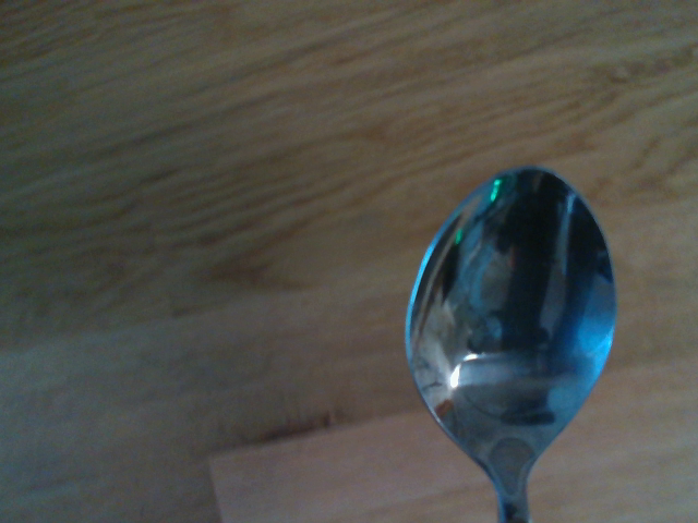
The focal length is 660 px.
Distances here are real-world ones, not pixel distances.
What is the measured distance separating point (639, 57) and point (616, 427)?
0.387 ft

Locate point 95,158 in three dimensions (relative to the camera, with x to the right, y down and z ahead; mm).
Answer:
(-85, -32, 223)

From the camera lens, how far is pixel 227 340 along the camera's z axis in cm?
22.1

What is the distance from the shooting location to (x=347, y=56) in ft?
0.72

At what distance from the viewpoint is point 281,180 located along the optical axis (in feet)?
0.72

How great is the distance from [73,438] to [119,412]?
1.8cm

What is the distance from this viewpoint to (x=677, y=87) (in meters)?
0.21

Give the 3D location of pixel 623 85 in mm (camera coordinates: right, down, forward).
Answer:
(86, -54, 212)

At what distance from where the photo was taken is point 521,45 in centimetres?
21.4

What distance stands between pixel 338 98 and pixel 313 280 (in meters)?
0.06

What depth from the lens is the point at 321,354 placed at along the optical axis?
219 mm

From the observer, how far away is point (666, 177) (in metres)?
0.21

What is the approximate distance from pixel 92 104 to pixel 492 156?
0.13 m

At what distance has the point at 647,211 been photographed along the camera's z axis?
0.693ft

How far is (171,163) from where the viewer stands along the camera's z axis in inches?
8.73

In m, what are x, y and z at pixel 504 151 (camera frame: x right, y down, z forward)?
(0.050, -0.033, 0.214)

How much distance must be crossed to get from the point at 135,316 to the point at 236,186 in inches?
2.17

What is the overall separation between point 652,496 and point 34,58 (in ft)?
0.82
